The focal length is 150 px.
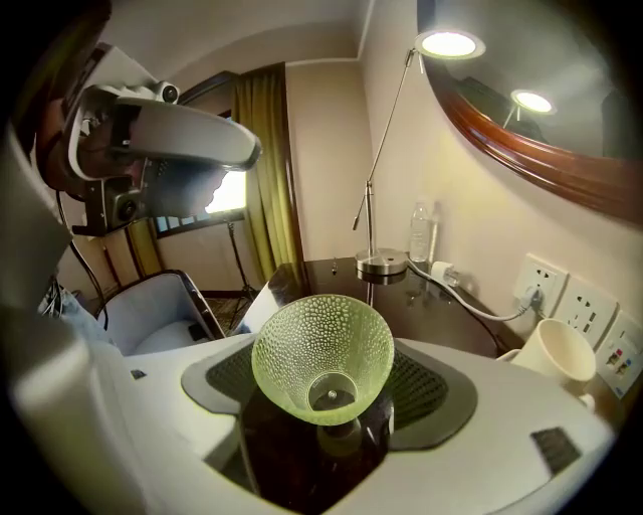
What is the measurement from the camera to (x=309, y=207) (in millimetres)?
1088

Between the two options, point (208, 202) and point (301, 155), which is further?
point (301, 155)

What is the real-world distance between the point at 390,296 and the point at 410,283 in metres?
0.091

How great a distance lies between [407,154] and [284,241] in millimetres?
1021

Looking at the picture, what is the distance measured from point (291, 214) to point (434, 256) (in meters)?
0.958

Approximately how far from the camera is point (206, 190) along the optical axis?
0.088 meters

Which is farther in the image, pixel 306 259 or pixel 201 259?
pixel 201 259

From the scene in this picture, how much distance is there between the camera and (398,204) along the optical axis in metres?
0.687

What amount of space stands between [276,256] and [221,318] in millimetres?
905

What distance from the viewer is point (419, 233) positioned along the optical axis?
470 millimetres

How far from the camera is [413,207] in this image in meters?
0.562

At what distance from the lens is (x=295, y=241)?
1170 mm

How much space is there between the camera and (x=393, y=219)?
0.769 metres

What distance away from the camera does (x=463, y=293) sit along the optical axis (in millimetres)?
297

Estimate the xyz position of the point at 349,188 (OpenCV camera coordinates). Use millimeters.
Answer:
(182, -520, 1030)

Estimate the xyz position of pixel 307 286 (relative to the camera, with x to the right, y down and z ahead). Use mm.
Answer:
(-47, 76, 432)

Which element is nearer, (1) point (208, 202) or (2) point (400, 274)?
(1) point (208, 202)

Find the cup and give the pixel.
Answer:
(323, 352)
